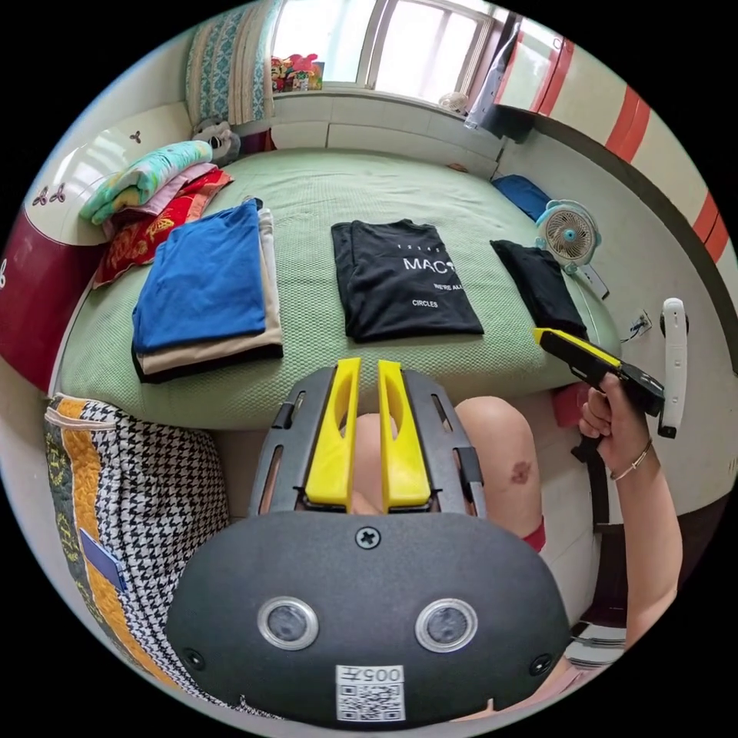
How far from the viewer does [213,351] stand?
0.896ft

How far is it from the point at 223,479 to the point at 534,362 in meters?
1.004

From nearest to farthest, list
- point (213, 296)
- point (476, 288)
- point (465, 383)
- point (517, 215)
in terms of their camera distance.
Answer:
point (213, 296) → point (465, 383) → point (476, 288) → point (517, 215)

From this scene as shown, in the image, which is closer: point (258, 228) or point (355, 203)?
point (258, 228)

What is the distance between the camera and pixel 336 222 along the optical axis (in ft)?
1.616

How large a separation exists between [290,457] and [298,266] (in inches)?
17.36

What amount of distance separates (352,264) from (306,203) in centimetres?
35.0

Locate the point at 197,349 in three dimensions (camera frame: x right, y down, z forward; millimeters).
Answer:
(-264, -37, 260)

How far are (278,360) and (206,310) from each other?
147 mm

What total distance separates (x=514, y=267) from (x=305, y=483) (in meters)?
0.678

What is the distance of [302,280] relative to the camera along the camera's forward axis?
15.68 inches

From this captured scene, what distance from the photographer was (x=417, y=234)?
0.496 meters

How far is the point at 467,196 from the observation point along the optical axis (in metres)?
0.776

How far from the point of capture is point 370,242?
1.485 ft

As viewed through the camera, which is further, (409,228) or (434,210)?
(434,210)

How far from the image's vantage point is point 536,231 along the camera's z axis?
30.70 inches

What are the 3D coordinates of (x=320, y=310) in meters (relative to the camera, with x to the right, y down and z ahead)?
(-0.096, -0.119, 0.386)

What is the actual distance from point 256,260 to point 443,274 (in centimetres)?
39.7

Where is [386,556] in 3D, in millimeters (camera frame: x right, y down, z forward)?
(4, 46, 43)

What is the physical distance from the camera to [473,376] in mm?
400

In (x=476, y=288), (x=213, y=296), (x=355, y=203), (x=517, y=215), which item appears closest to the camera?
(x=213, y=296)

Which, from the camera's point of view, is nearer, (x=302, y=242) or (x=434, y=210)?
(x=302, y=242)

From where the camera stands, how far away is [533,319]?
45.3 centimetres
